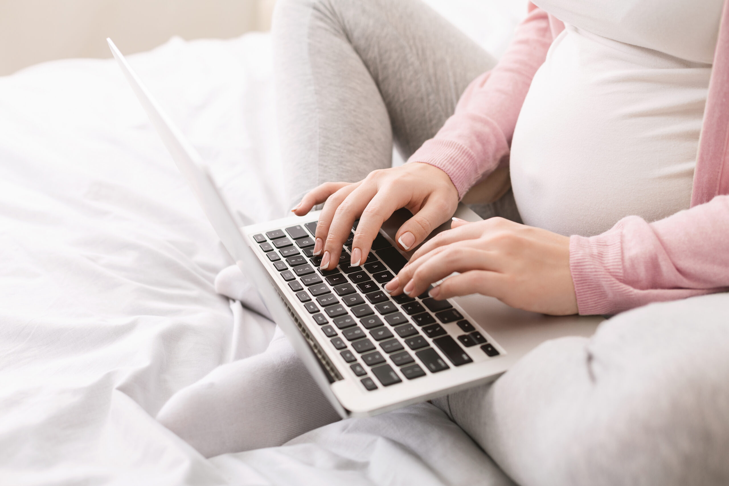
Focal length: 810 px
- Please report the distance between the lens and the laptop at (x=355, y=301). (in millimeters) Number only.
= 709
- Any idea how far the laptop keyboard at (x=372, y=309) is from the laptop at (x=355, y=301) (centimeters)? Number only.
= 1.9
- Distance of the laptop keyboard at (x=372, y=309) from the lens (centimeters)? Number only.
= 69.9
